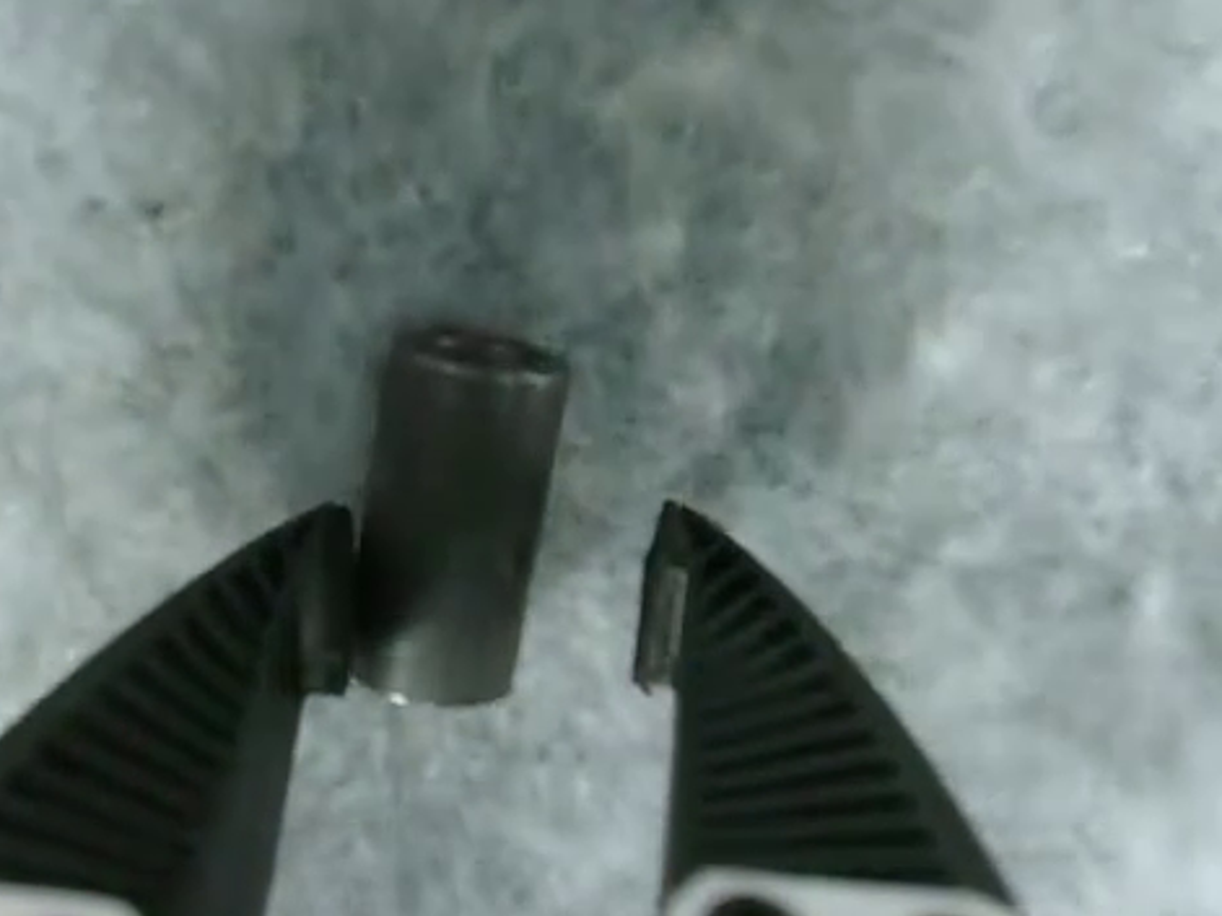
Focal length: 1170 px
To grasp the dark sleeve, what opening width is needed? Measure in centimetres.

1.7 cm

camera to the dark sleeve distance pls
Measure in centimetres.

11.0 cm

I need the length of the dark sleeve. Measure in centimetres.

3.7 cm

